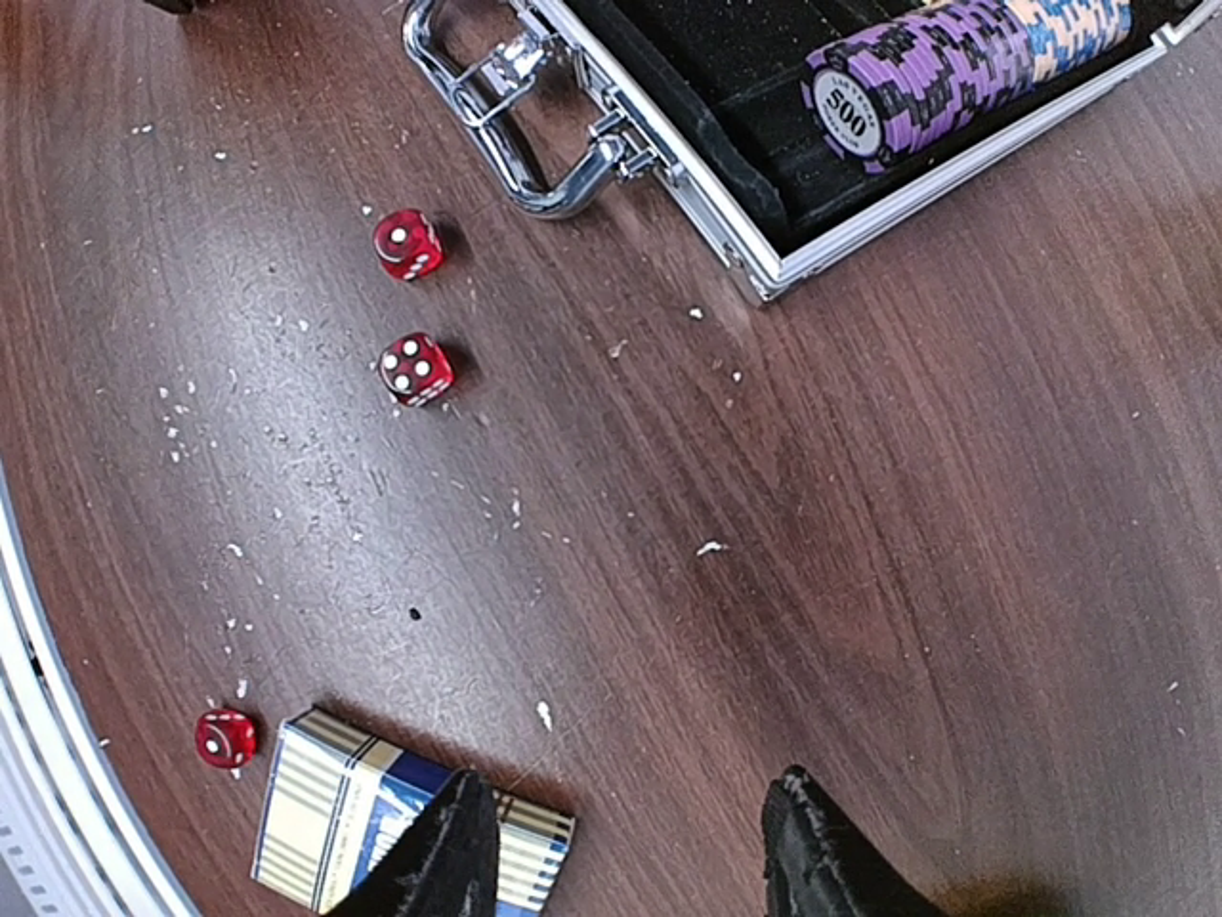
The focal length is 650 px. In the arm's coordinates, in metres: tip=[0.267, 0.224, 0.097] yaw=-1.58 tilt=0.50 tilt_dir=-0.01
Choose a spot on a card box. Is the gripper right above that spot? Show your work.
Card box: pixel (363, 831)
Going straight down, the gripper lands at: (631, 670)
Offset right in the picture: about -0.080 m
Offset up in the picture: about -0.049 m
Picture right, in the arm's axes = (cos(yaw), sin(yaw)) = (cos(-1.58), sin(-1.58)) = (-0.009, -1.000)
Picture up, in the arm's axes = (-sin(yaw), cos(yaw)) = (1.000, -0.009)
Move = offset right * picture right + offset up * picture up = -0.080 * (-0.009, -1.000) + (-0.049) * (1.000, -0.009) = (-0.048, 0.080) m
Goal = tip + move = (0.267, 0.224) + (-0.048, 0.080) = (0.219, 0.304) m
Length of the move = sqrt((-0.048)^2 + 0.080^2) = 0.093 m
Lined up (within 0.02 m)? 0.093 >= 0.02, so no
